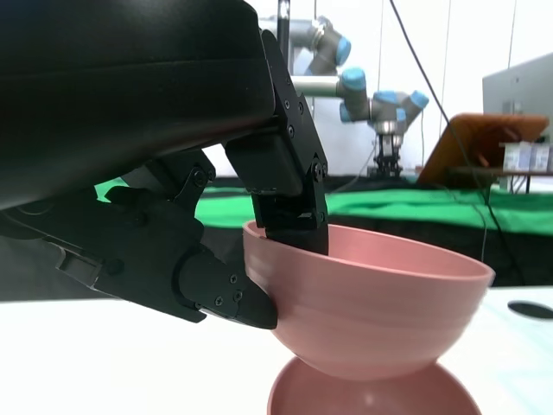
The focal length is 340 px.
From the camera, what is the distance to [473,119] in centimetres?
87.8

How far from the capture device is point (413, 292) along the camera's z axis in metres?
0.109

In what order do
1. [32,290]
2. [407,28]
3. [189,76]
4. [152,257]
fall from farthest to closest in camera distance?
[407,28], [32,290], [152,257], [189,76]

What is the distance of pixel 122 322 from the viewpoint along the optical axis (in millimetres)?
439

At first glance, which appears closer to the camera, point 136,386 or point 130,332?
point 136,386

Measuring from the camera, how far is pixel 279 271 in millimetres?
131

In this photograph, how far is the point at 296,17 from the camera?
1751 millimetres

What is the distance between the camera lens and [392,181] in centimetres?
116.3

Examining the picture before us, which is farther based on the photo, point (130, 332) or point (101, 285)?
point (130, 332)

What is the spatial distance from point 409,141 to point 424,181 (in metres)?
0.763

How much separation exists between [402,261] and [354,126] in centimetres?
182.2

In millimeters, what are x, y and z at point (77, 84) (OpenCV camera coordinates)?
(-33, -20, 55)

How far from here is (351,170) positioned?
1.957 metres

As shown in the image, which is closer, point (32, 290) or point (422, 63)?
point (32, 290)

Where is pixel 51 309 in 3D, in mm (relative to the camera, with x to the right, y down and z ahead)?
(-319, 141, 470)

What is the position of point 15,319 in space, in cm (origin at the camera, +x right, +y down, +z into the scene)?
(-34.5, 14.5, 44.0)

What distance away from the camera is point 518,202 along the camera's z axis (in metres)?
0.821

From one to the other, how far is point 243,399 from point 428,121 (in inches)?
73.83

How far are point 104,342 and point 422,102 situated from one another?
1.315 metres

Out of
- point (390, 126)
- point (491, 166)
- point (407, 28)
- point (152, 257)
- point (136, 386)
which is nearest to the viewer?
point (152, 257)

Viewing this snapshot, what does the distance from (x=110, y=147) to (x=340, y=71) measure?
1.888 m

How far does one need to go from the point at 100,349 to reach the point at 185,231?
0.356m

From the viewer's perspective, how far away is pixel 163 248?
0.100 metres
